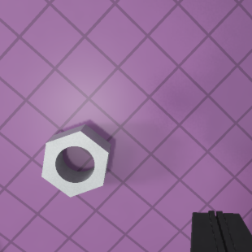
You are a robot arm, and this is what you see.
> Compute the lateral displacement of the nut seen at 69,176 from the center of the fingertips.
Should be 7.0 cm left.
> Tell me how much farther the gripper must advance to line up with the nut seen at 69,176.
I'd say 7.1 cm.
